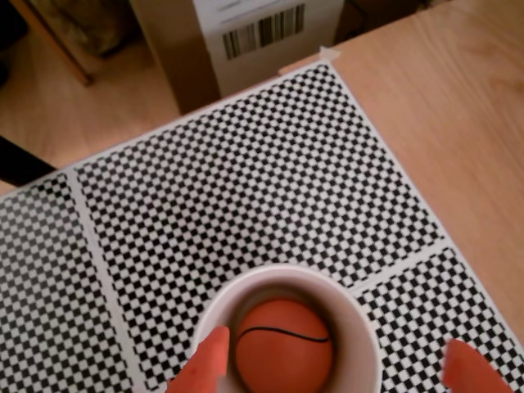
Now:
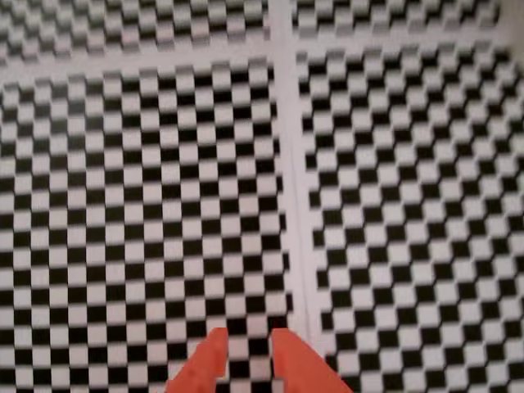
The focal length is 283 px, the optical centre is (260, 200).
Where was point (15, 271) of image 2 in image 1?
out of view
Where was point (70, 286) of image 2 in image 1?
out of view
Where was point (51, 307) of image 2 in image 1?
out of view
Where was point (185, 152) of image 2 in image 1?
out of view
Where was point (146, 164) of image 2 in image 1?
out of view
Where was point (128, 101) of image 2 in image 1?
out of view
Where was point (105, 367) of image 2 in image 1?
out of view
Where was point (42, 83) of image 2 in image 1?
out of view
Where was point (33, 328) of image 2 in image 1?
out of view
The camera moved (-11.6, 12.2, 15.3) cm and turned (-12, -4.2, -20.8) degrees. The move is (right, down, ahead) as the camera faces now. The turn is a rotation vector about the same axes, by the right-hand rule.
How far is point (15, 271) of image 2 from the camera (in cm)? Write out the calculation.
Same point in image 1: out of view, so can't triangulate
Estimated depth ≈ 9.4 cm
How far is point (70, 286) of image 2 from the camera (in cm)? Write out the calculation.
Same point in image 1: out of view, so can't triangulate
Estimated depth ≈ 9.3 cm
